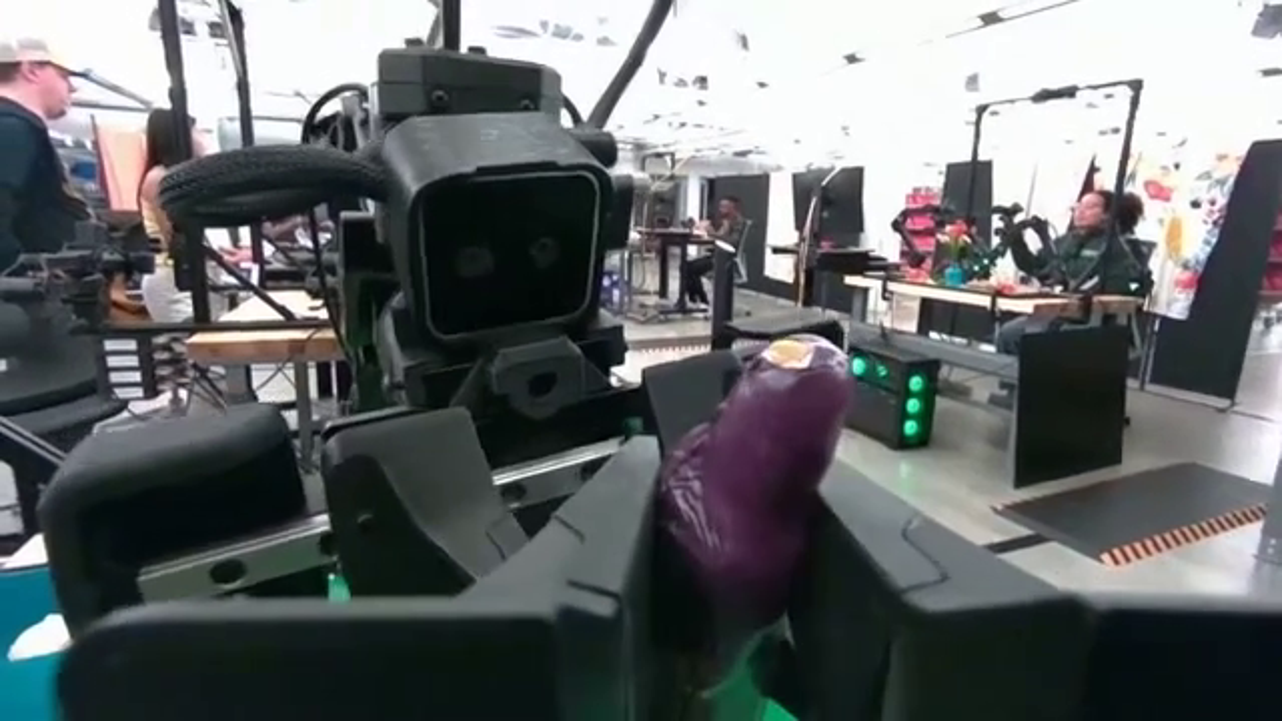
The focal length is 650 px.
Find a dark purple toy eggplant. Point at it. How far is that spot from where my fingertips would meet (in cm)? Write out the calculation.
Where the fingertips would meet: at (702, 468), depth ~ 10.9 cm
Dark purple toy eggplant: at (746, 467), depth ~ 8.2 cm
Ahead = object depth - fingertip depth = 8.2 - 10.9 = -2.7 cm
Right of the fingertips ~ 0.3 cm
Down from the fingertips ~ -0.5 cm
Straight-line distance = sqrt(ahead**2 + right**2 + down**2) = sqrt((-2.7)**2 + 0.3**2 + (-0.5)**2) = 2.8 cm
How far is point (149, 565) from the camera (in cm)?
12.5
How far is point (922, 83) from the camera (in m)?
4.608
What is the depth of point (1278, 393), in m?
3.703
